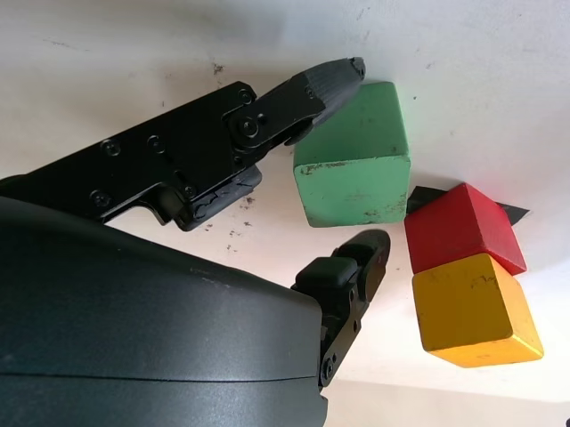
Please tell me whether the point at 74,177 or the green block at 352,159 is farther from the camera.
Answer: green block at 352,159
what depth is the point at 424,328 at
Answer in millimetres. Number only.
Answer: 196
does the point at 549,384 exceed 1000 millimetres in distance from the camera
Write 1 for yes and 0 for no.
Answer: 0
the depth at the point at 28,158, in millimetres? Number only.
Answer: 217
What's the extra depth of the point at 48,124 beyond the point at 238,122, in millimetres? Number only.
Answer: 103
